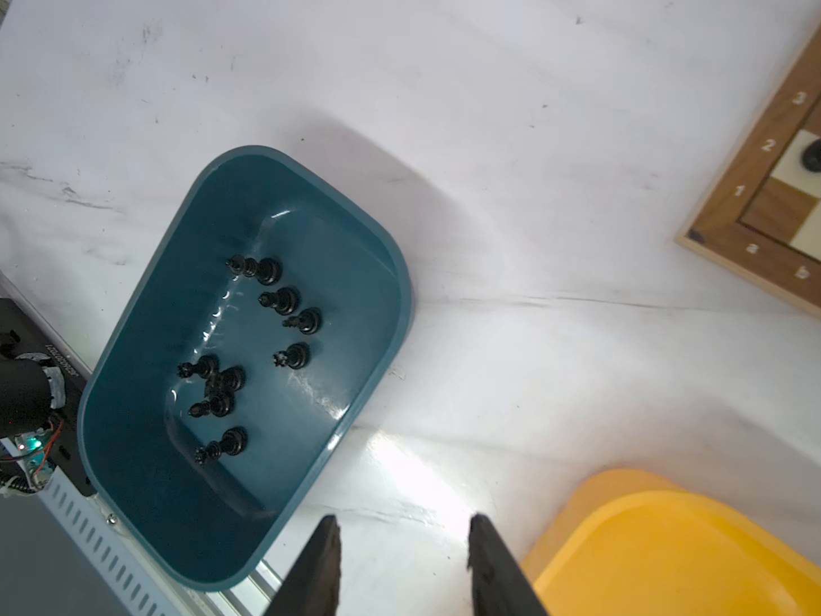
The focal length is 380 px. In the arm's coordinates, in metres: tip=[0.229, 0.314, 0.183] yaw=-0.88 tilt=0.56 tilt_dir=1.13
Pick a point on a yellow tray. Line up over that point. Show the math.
Yellow tray: pixel (694, 585)
Going straight down, the gripper lands at: (461, 409)
Error right in the picture ≈ 0.133 m
Error up in the picture ≈ -0.090 m
Picture right, in the arm's axes = (cos(yaw), sin(yaw)) = (cos(-0.88), sin(-0.88)) = (0.637, -0.771)
Picture up, in the arm's axes = (-sin(yaw), cos(yaw)) = (0.771, 0.637)
Move = error right * picture right + error up * picture up = 0.133 * (0.637, -0.771) + (-0.090) * (0.771, 0.637) = (0.015, -0.160) m
New position = tip + move = (0.229, 0.314) + (0.015, -0.160) = (0.244, 0.154) m
Length of the move = sqrt(0.015^2 + (-0.160)^2) = 0.161 m
Lined up already (within 0.02 m)? 0.161 >= 0.02, so no
